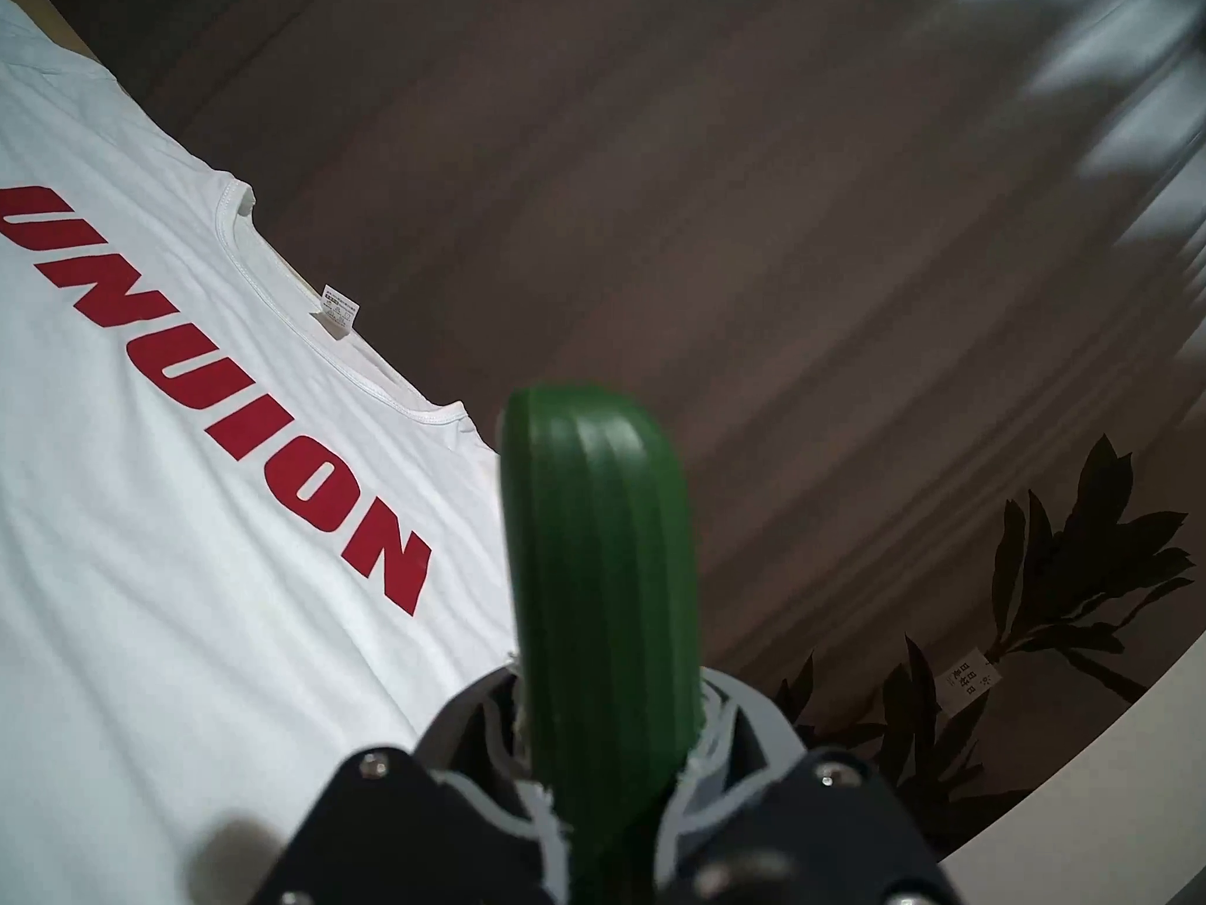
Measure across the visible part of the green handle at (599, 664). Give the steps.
Actual span ≈ 2.8 cm
Opposite edges: (520, 672), (699, 655)
Span in the image = √((699 - 520)² + (672 - 655)²) = 180 px
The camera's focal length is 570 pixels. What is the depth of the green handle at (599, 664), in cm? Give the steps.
Depth = focal length · actual span / span in the image = 570 · 2.8 / 180 = 8.9 cm
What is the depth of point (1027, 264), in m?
1.050
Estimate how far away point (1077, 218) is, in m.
1.037
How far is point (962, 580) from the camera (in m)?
1.294
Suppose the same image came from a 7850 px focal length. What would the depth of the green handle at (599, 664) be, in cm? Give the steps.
Depth = focal length · actual span / span in the image = 7850 · 2.8 / 180 = 122.1 cm
